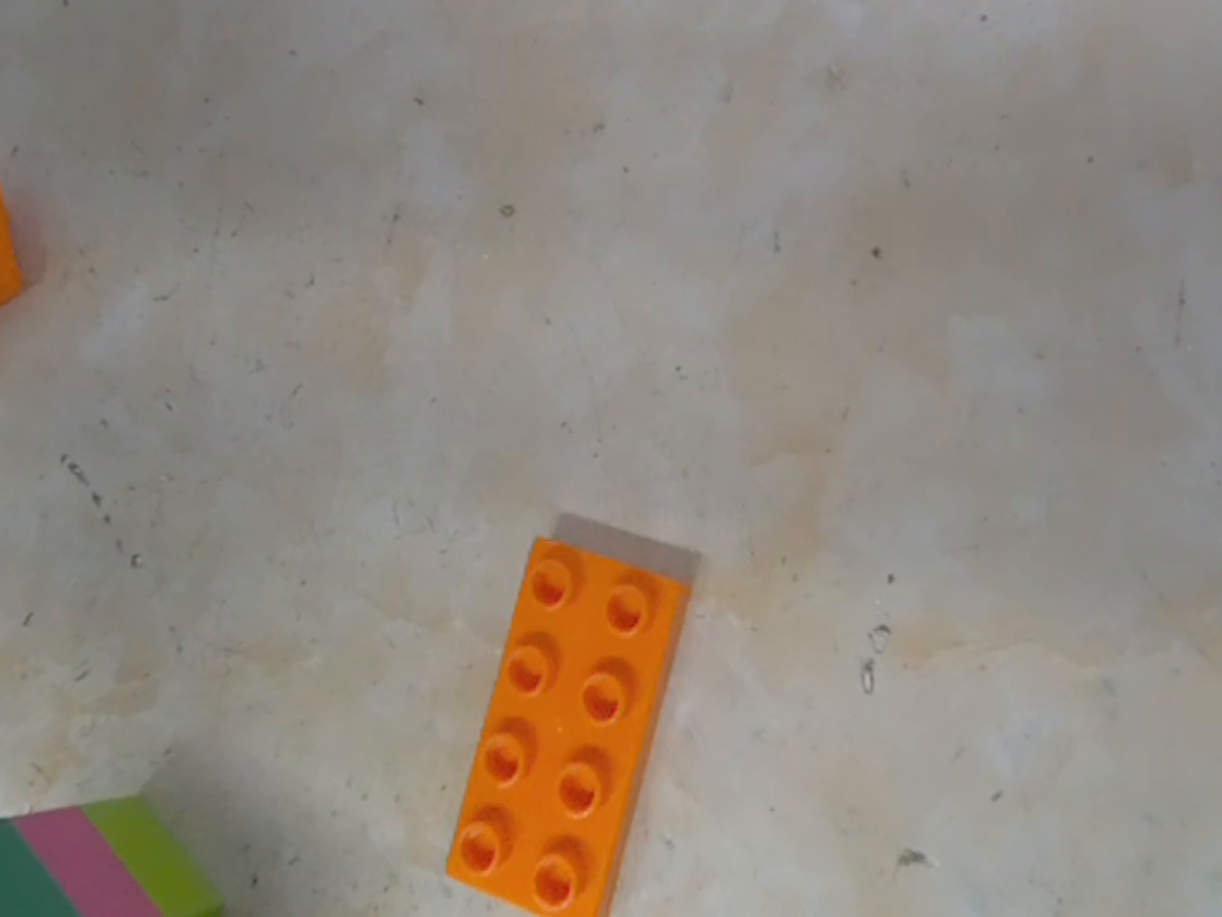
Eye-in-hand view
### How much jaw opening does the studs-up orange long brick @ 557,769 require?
32 millimetres

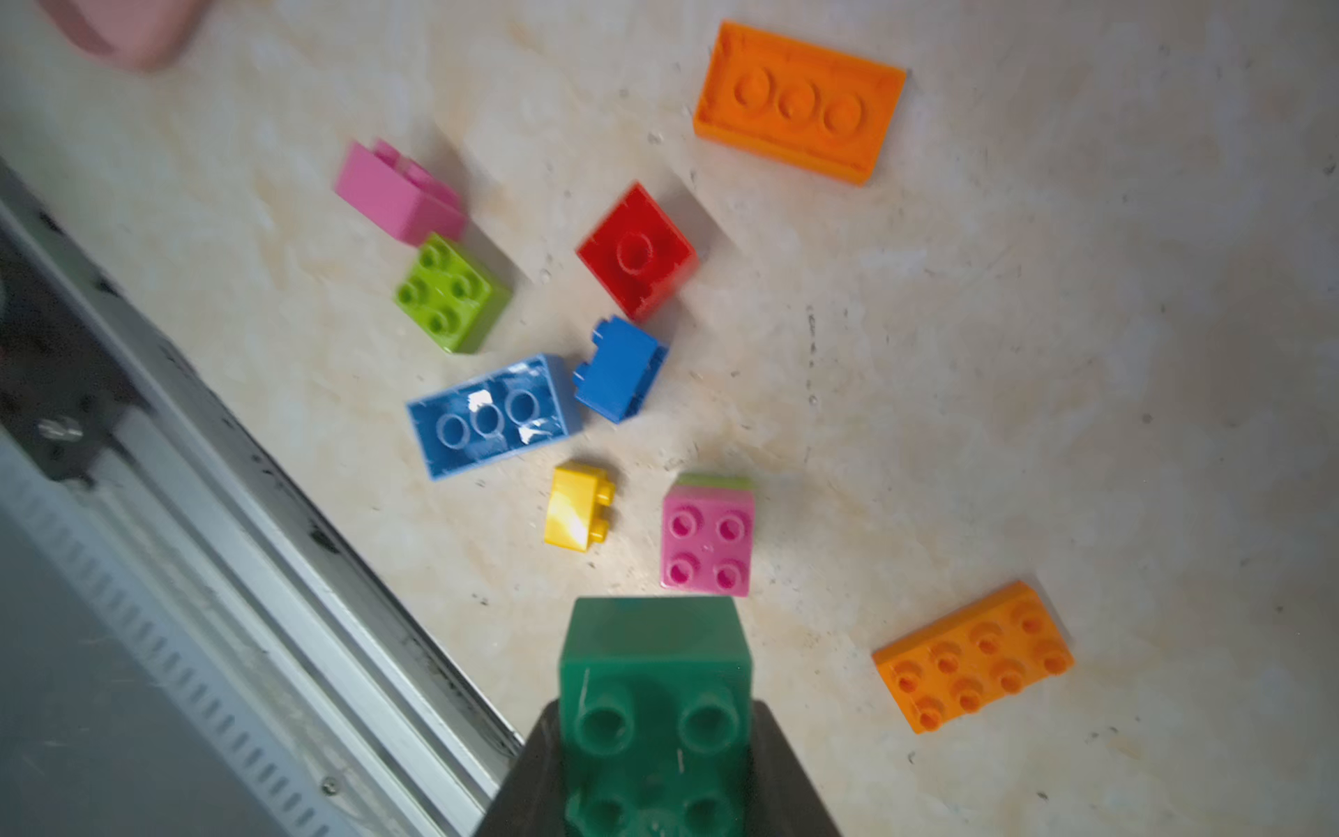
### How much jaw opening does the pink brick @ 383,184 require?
26 millimetres

